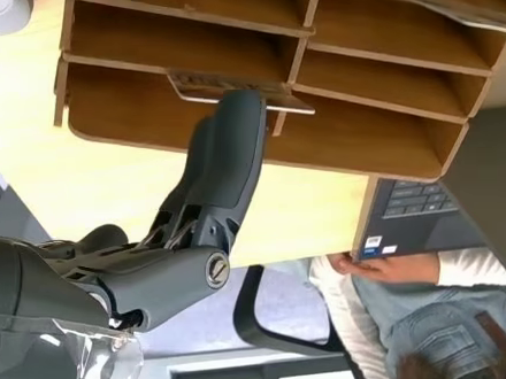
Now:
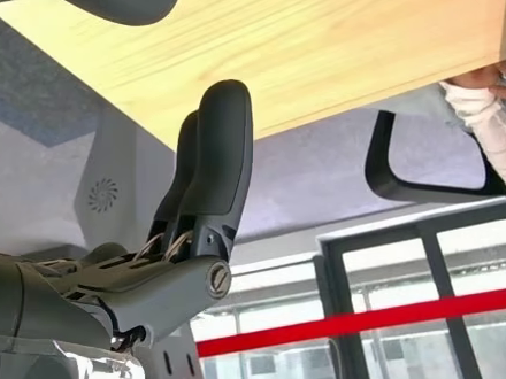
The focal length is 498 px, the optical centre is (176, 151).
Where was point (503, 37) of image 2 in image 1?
[356, 234]
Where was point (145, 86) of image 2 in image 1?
[80, 219]
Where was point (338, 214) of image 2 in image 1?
[193, 347]
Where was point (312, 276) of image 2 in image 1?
out of view
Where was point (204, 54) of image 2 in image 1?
[137, 205]
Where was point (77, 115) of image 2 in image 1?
out of view
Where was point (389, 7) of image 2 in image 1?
[283, 200]
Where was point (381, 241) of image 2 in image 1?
out of view
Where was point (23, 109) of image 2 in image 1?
out of view
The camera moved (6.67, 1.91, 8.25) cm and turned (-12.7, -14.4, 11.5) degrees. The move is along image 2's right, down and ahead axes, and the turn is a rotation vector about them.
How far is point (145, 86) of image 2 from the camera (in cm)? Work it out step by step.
Match in image 1: (80, 219)
Lens distortion: small
With the camera's turn undone = (80, 219) rotated by (12.7, 14.4, -11.5) degrees = (210, 113)
Shift in x = 210 - 145 = 65 px
Pixels from centre = 210 - 176 = 34 px
Depth = (focal length × move right - pixels from centre × move ahead) / shift = (498 × 6.67 - 34 × 8.25) / 65 = (3321.66 - 280.5) / 65 = 3041.16 / 65 = 46.8 cm
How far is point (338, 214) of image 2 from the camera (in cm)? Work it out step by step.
Match in image 1: (193, 347)
Lens distortion: small
With the camera's turn undone = (193, 347) rotated by (12.7, 14.4, -11.5) degrees = (345, 215)
Shift in x = 345 - 338 = 7 px, too small to triangulate
Depth by eye ≈ 303.5 cm
